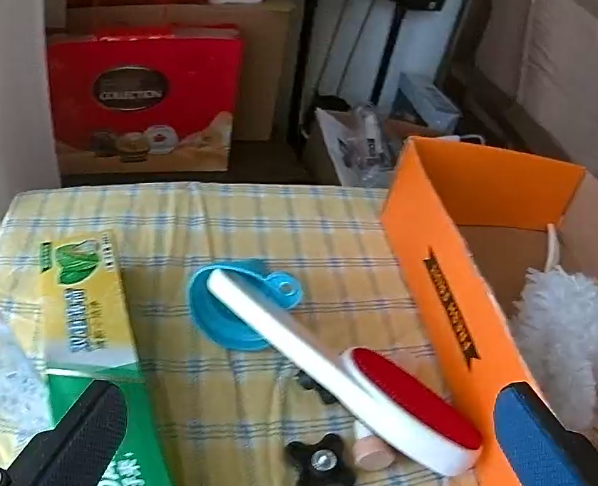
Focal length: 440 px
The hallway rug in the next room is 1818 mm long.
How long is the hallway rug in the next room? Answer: The hallway rug is 1818 mm long.
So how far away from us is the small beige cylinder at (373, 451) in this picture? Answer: around 227 millimetres
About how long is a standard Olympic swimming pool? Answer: A standard Olympic swimming pool is 50 metres long.
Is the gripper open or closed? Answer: It is open
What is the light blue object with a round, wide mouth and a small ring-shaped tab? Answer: It is a plastic funnel.
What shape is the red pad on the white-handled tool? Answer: A long oval
